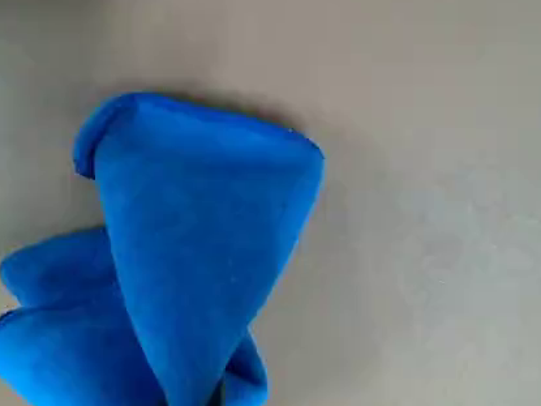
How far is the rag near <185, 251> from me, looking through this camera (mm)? 157 mm
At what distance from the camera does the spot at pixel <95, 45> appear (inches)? 9 in
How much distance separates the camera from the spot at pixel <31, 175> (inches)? 9 in
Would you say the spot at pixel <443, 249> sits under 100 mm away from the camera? no
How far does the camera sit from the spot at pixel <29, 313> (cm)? 21 cm
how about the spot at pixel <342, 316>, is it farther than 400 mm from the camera no
